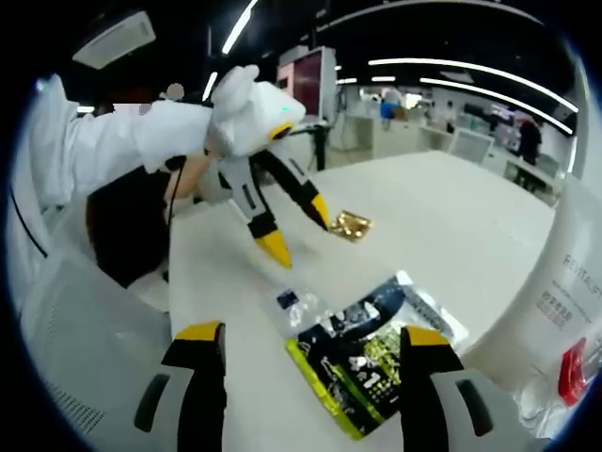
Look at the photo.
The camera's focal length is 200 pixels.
camera distance: pixel [464, 117] less than pixel [248, 193]? True or false?
False.
Compute the depth of pixel [422, 92] in camera coordinates. Report lengths in inches.
Looks like 115.9 inches.
How far is pixel [277, 161] from me, looking through this camera (inches)?
8.6 inches, roughly.
What's the camera's distance to pixel [442, 176] (inches)?
Close to 20.2 inches.
Estimate how far from the lens pixel [368, 134] is. Report lengths in inches.
Roughly 114.6 inches.
